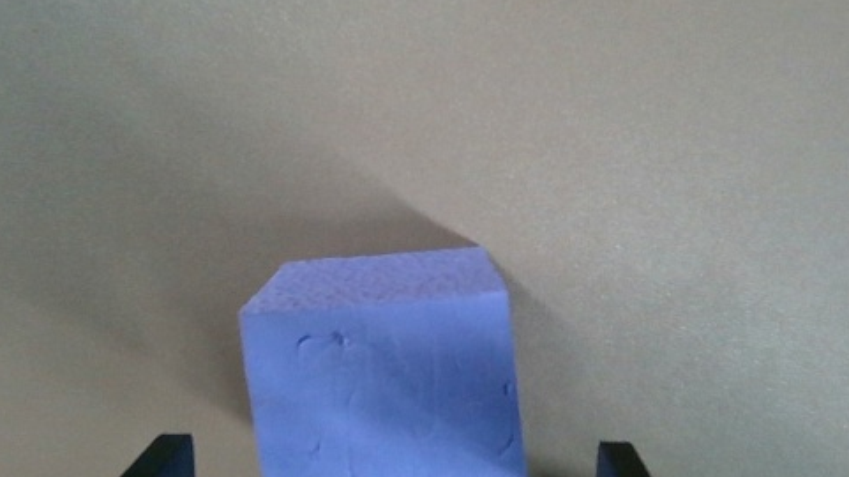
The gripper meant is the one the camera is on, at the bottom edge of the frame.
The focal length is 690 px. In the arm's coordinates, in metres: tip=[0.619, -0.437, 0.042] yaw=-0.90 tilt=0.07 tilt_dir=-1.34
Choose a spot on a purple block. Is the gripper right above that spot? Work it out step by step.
Purple block: at (396, 408)
Going straight down, the gripper lands at: (396, 474)
Gap right in the picture ≈ 0.002 m
Gap up in the picture ≈ 0.023 m
Picture right, in the arm's axes = (cos(yaw), sin(yaw)) = (cos(-0.90), sin(-0.90)) = (0.622, -0.783)
Picture up, in the arm's axes = (-sin(yaw), cos(yaw)) = (0.783, 0.622)
Move = gap right · picture right + gap up · picture up = 0.002 · (0.622, -0.783) + 0.023 · (0.783, 0.622) = (0.019, 0.013) m
Target = tip + move = (0.619, -0.437) + (0.019, 0.013) = (0.638, -0.424) m
Distance to move = √(0.019² + 0.013²) = 0.023 m
Lined up (within 0.02 m)? 0.023 ≥ 0.02, so no
